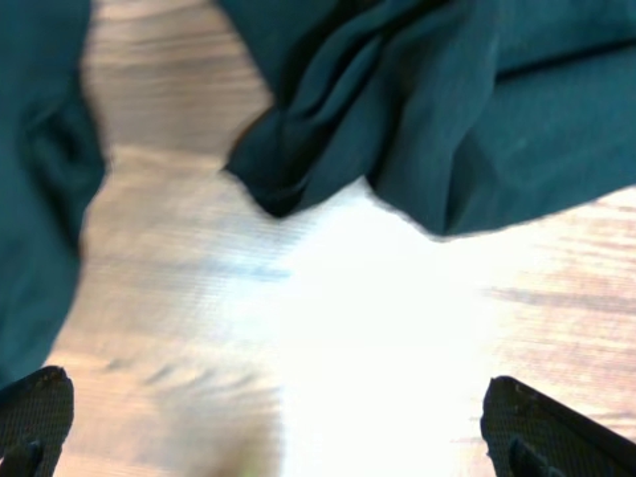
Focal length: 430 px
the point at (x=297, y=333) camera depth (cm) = 28.6
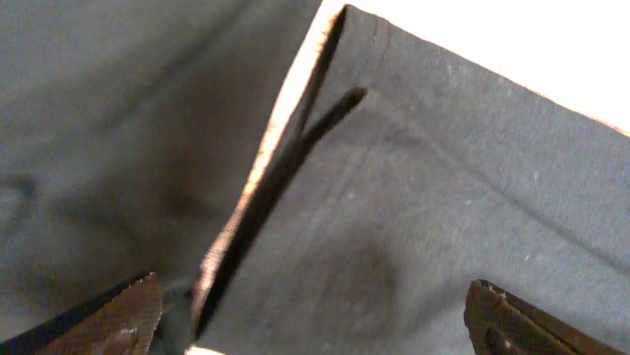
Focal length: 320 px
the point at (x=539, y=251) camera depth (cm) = 16.8
